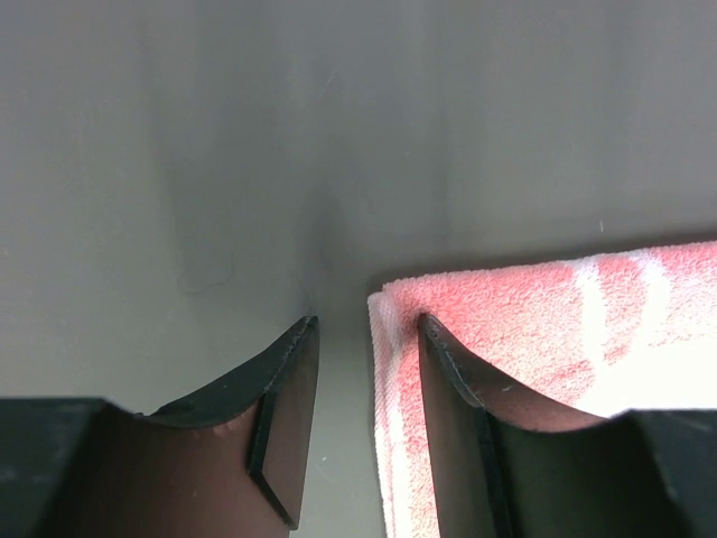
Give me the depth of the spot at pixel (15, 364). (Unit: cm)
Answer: 13.9 cm.
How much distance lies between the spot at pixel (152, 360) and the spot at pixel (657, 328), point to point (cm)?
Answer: The distance is about 18.5 cm.
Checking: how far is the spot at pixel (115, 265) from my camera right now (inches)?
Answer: Estimated at 5.3 in.
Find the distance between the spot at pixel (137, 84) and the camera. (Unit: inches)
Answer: 4.8 in from the camera.
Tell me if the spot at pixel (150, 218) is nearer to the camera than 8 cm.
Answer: no
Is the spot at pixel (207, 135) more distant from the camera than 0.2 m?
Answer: no
